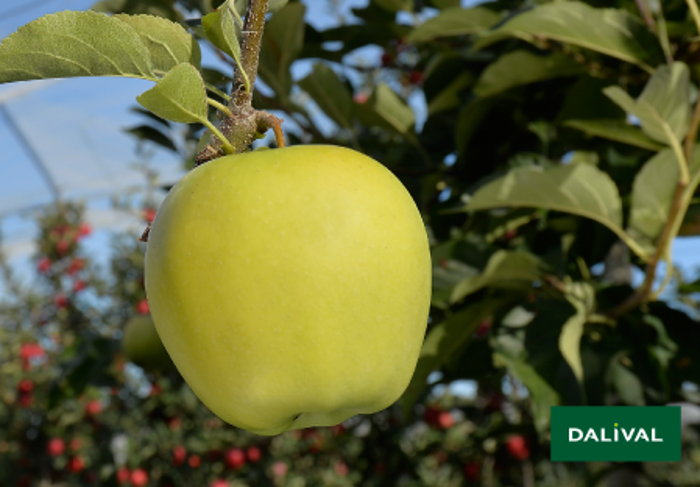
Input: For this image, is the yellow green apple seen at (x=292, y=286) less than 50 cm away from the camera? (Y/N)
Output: Y
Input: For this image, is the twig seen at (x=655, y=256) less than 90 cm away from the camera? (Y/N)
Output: Y
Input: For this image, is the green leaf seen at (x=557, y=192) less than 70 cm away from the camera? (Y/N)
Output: Y
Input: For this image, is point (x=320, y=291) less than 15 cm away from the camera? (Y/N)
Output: N
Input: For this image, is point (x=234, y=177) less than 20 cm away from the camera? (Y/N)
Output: N
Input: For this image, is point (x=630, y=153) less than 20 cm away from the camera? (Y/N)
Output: N
